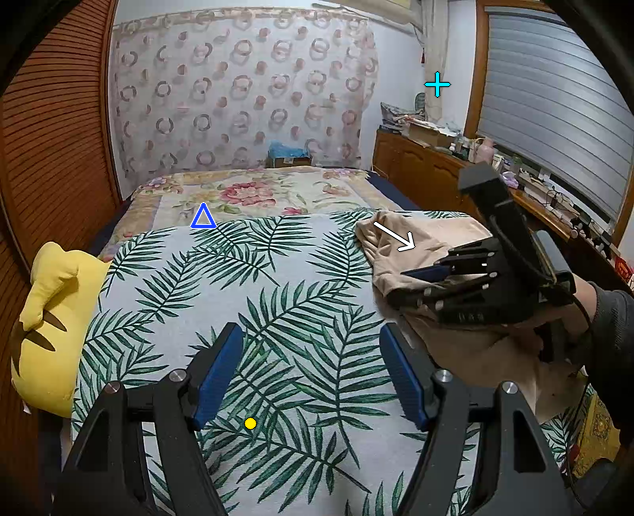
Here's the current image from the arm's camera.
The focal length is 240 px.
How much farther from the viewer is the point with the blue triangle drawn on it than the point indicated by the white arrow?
My estimate is 0.607 m.
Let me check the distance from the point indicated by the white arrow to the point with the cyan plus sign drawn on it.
Around 2.262 m.
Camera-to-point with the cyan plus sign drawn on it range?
The camera is 1.505 m from the point with the cyan plus sign drawn on it.
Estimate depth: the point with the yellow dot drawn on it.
Looks like 0.140 m.
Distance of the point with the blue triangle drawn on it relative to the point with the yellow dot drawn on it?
Straight line: 0.882 m.
